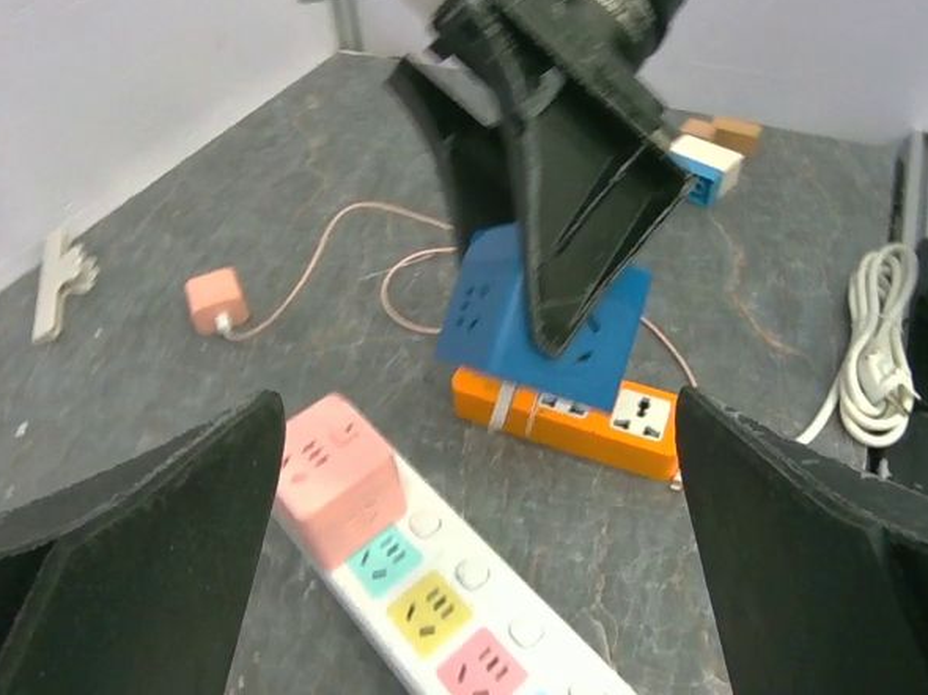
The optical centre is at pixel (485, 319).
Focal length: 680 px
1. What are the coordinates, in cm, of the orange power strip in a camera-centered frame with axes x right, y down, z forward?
(8.8, 7.6, 43.0)
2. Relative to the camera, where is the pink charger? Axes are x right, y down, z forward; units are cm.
(-7.4, 8.7, 34.3)
